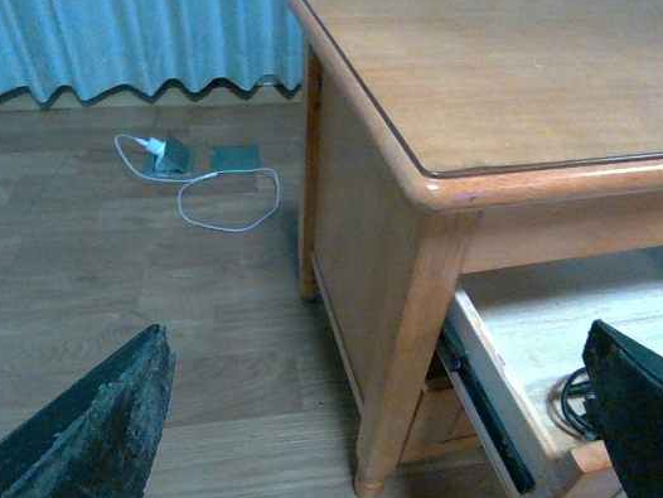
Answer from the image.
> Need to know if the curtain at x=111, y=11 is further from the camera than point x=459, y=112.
yes
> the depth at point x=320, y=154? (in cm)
65.0
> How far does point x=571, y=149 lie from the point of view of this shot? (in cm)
32.0
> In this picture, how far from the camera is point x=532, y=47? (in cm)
47.9
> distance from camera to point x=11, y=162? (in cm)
119.0
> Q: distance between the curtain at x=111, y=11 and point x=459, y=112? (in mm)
1262
